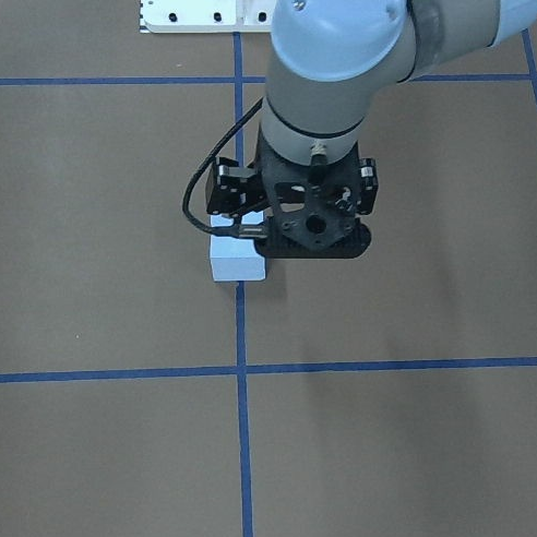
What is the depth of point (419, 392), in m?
0.838
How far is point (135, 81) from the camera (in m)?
0.989
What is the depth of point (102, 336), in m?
0.843
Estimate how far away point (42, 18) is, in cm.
102.1
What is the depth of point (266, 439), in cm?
80.5
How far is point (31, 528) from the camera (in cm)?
75.7
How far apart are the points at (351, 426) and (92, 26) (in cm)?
63.7
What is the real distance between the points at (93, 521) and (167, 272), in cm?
28.4
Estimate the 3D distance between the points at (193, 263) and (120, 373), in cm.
15.3
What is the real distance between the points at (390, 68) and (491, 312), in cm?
47.2
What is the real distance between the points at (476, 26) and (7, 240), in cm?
61.6
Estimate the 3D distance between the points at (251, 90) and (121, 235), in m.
0.266
